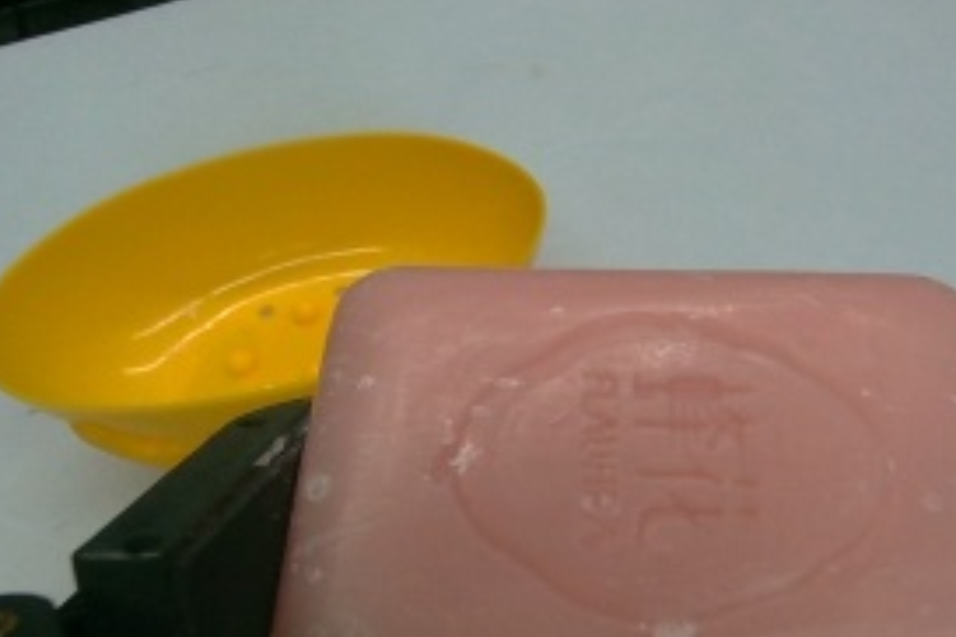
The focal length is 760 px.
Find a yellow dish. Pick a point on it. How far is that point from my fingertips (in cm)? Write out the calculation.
Where the fingertips would meet: pixel (628, 446), depth ~ 11.4 cm
Yellow dish: pixel (148, 327), depth ~ 19.3 cm
Ahead = object depth - fingertip depth = 19.3 - 11.4 = 7.9 cm
Right of the fingertips ~ -11.5 cm
Down from the fingertips ~ -2.5 cm
Straight-line distance = sqrt(ahead**2 + right**2 + down**2) = sqrt(7.9**2 + (-11.5)**2 + (-2.5)**2) = 14.2 cm
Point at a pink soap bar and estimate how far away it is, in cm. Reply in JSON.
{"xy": [663, 526], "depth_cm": 7.4}
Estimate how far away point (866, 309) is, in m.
0.084
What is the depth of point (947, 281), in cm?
23.8
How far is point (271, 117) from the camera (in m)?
0.284
